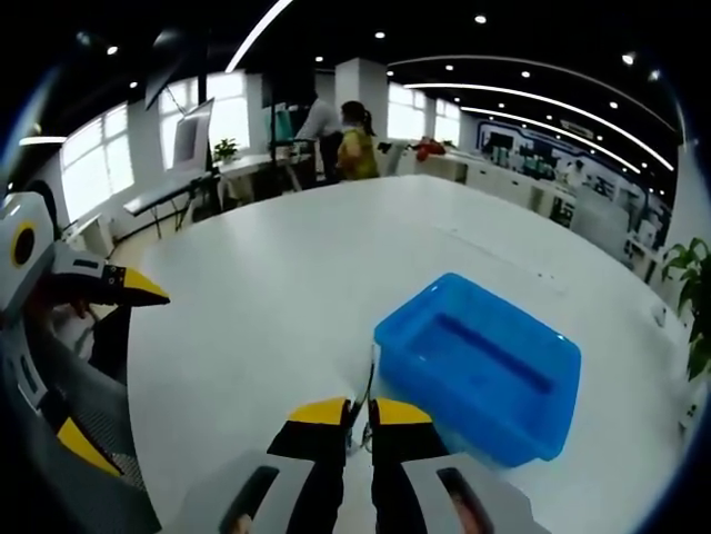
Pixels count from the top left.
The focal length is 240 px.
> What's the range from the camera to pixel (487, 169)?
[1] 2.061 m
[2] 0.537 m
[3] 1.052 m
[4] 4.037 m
1
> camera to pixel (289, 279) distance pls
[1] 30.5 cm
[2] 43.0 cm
1
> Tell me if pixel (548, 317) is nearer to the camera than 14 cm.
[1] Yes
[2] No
2
